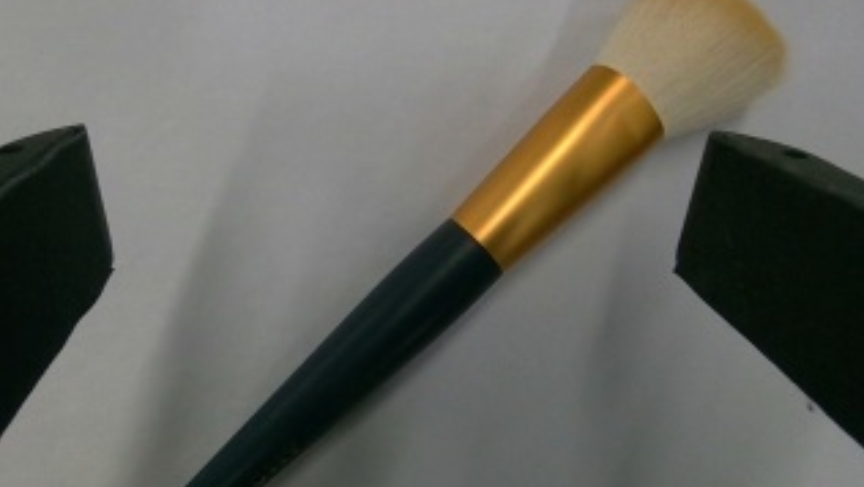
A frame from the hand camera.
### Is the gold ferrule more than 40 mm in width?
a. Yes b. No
b

